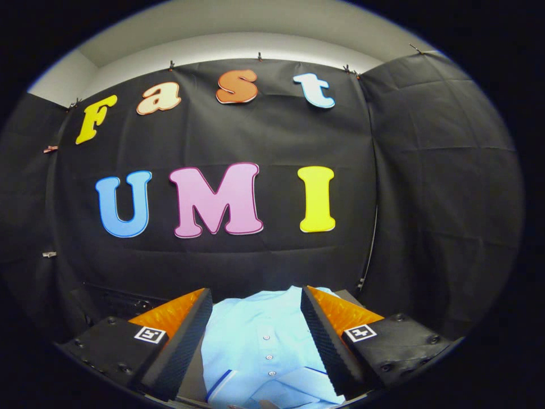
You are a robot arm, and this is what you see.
Input: I need to know: is the light blue buttoned shirt at pixel (260, 341) over 93mm from the camera? Write 1 for yes and 0 for no.
Output: 1
Input: What is the depth value of the spot at pixel (205, 79)? Roughly is fine.
Output: 651mm
Input: Please tell me the depth of the spot at pixel (127, 153) as seen from the camera. Roughly is fine.
Output: 592mm
Input: Need depth of the spot at pixel (247, 171) from the camera. Roughly is fine.
Output: 684mm
Input: Depth-wise, the spot at pixel (134, 130) or the spot at pixel (355, 133): which comes first?
Output: The spot at pixel (134, 130)
